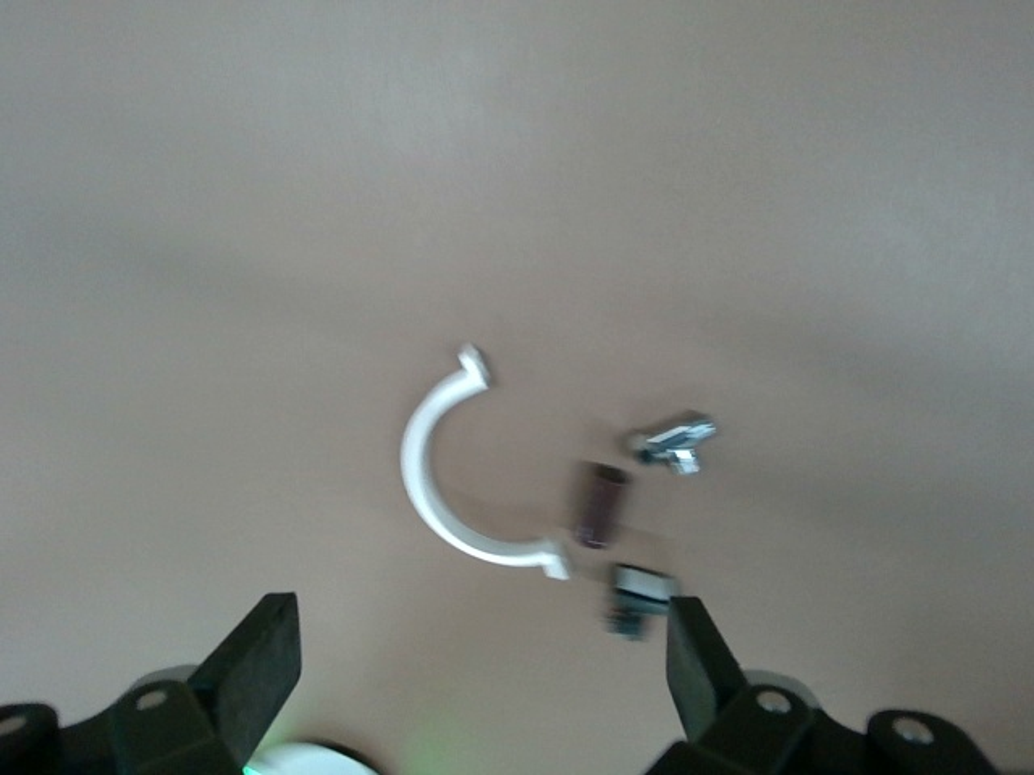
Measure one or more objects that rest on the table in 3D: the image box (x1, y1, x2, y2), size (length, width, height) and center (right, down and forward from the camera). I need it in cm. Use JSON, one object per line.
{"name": "shiny metal fitting", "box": [627, 412, 717, 476], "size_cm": [5.5, 4.8, 1.7], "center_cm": [11.7, 3.8, 47.4]}
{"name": "white curved plastic handle", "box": [401, 344, 570, 580], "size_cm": [20.1, 10.0, 2.0], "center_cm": [-3.7, 7.5, 50.6]}
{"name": "dark brown cylinder", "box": [575, 463, 632, 549], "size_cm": [6.3, 3.0, 2.5], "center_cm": [6.6, 9.3, 49.4]}

